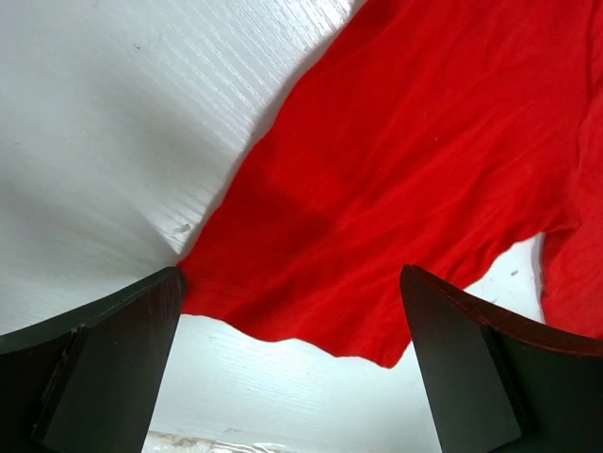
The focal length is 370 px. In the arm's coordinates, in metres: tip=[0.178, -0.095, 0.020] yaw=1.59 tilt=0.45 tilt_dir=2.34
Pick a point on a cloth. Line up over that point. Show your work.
Cloth: pixel (438, 141)
Where the gripper would land: (279, 252)
Offset right in the image ≈ 0.075 m
Offset up in the image ≈ 0.039 m
Image right, in the arm's axes = (cos(yaw), sin(yaw)) = (cos(1.59), sin(1.59)) = (-0.019, 1.000)
Image up, in the arm's axes = (-sin(yaw), cos(yaw)) = (-1.000, -0.019)
Move = offset right · image right + offset up · image up = 0.075 · (-0.019, 1.000) + 0.039 · (-1.000, -0.019) = (-0.040, 0.074) m
Target = tip + move = (0.178, -0.095) + (-0.040, 0.074) = (0.138, -0.021) m
Distance to move = √((-0.040)² + 0.074²) = 0.084 m
Lined up to begin with (within 0.02 m)? 0.084 ≥ 0.02, so no
